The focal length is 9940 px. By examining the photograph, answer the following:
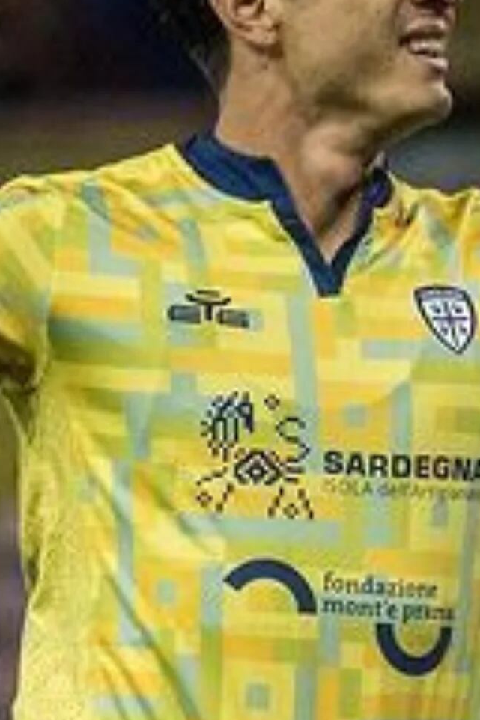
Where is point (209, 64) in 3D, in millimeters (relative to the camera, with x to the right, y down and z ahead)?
(-32, -309, 10392)

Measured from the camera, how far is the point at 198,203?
32.8 feet

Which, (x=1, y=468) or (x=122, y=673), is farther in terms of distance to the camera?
(x=1, y=468)

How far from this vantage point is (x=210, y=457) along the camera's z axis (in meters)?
9.77

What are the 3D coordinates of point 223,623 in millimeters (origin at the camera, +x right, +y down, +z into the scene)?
(-16, 258, 9703)

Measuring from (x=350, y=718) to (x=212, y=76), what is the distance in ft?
3.12

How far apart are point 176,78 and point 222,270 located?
16.3 meters

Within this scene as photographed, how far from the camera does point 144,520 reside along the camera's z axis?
977 cm

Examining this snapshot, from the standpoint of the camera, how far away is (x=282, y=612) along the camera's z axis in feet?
31.9

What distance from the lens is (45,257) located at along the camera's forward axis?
32.0ft

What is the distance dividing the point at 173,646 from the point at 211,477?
0.18 metres

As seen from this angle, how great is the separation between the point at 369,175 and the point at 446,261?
5.3 inches

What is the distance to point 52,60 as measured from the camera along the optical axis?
1030 inches

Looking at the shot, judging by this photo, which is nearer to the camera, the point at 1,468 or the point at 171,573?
the point at 171,573

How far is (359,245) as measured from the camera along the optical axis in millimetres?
10039

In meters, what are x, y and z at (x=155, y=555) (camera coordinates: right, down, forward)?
(-0.08, 0.19, 9.73)

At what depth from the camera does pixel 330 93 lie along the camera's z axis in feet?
33.1

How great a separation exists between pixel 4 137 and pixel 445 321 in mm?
15990

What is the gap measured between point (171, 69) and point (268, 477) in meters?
16.5

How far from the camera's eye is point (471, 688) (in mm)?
9912
